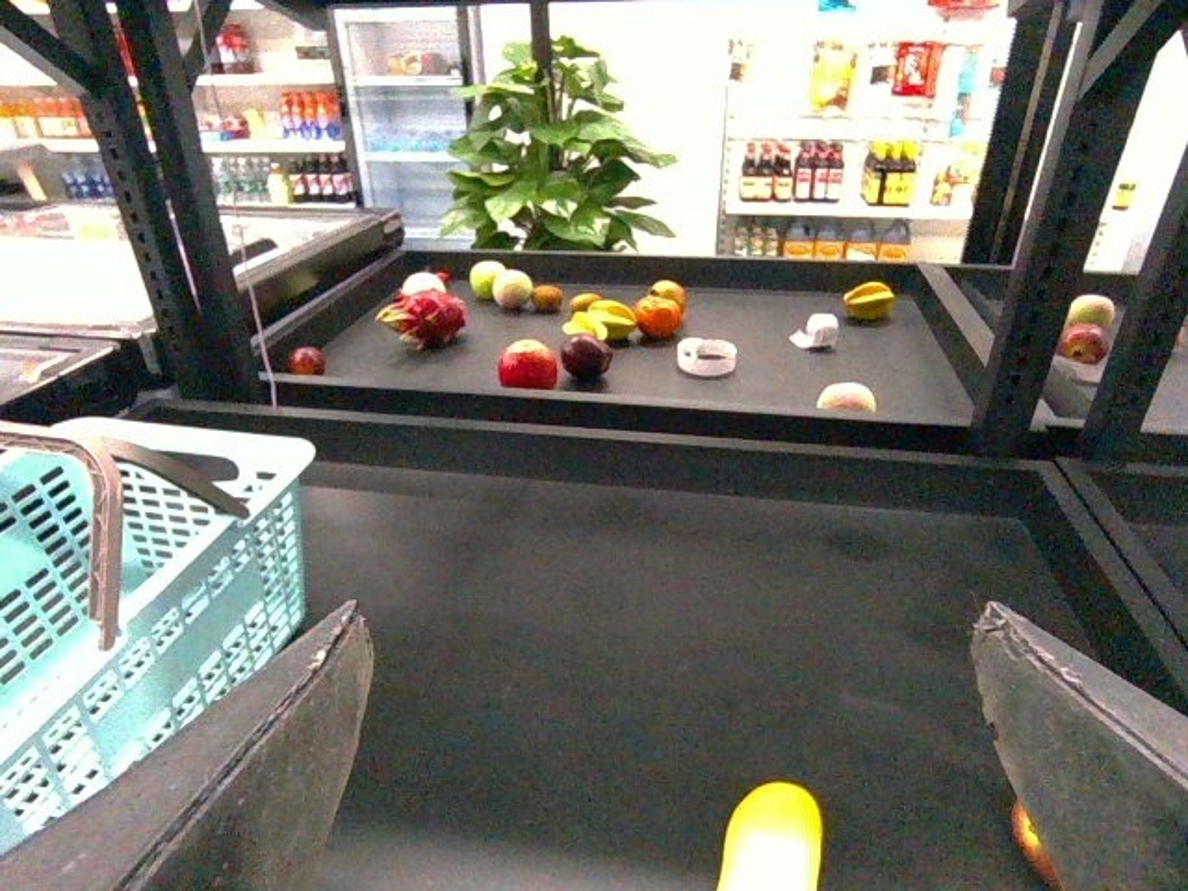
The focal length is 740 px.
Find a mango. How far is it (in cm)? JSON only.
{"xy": [771, 838], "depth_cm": 48.9}
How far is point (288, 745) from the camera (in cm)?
7.7
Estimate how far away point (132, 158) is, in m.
0.838
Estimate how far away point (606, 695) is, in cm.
64.9
